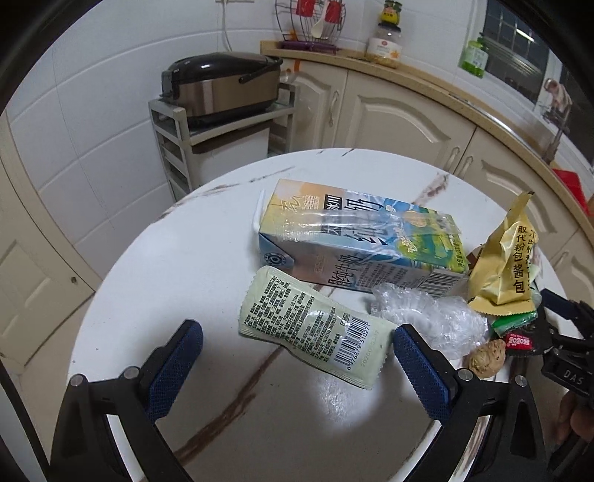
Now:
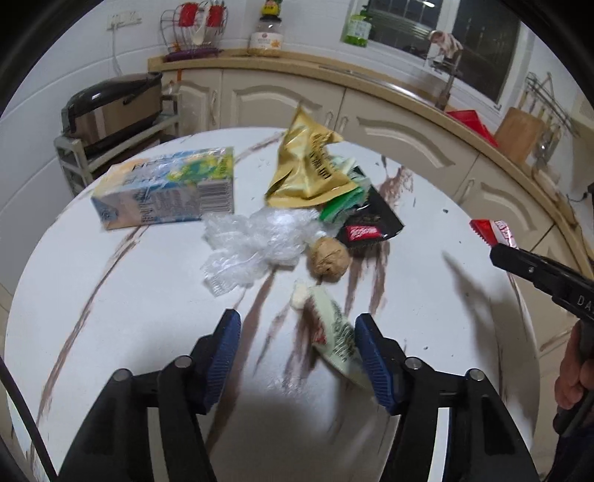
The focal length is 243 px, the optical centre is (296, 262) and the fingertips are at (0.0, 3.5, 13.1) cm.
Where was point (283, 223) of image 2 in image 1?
[464, 323]
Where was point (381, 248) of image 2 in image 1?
[518, 361]
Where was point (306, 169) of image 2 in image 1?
[504, 270]
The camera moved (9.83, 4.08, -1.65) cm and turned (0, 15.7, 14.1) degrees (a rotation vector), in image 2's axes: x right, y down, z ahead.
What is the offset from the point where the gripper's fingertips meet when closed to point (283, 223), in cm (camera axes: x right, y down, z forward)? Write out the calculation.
Same point in image 1: (464, 323)
Lens distortion: too large to triangulate
Estimated depth ≈ 17.9 cm
Right of the camera = (x − centre x) × depth / focal length = (283 − 296) × 17.9 / 243 = -1.0 cm
Down from the camera = (y − centre y) × depth / focal length = (223 − 262) × 17.9 / 243 = -2.9 cm
From the fingertips = (right, down, depth) − fingertips = (-1.0, -2.9, 17.9) − (0.0, 3.5, 13.1) = (-1.0, -6.4, 4.8) cm
If I closed now, would that point be between the fingertips? no
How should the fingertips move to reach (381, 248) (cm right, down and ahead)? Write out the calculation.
Same point in image 1: (518, 361)
Lens distortion: too large to triangulate
Estimated depth ≈ 21.4 cm
Right of the camera ≈ 7.9 cm
Down from the camera ≈ -1.3 cm
From the fingertips = (right, down, depth) − fingertips = (7.9, -1.3, 21.4) − (0.0, 3.5, 13.1) = (7.9, -4.8, 8.3) cm
If I closed now, would that point be between the fingertips? no
